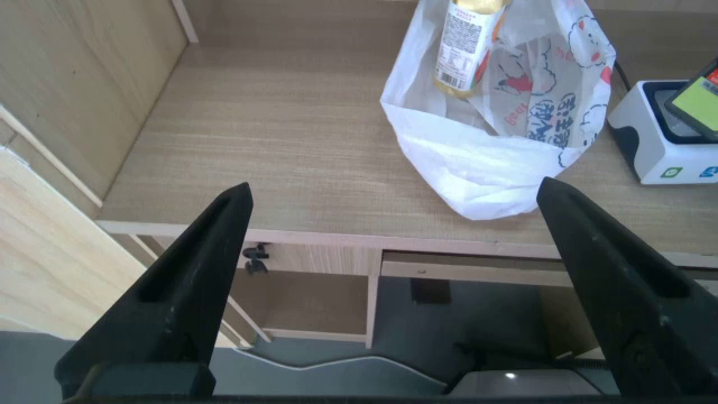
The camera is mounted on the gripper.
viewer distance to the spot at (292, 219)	40 centimetres
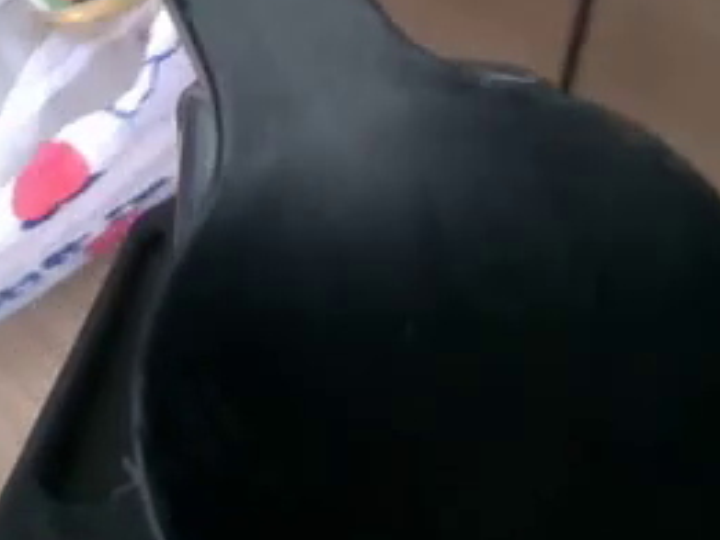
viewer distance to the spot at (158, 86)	26 centimetres
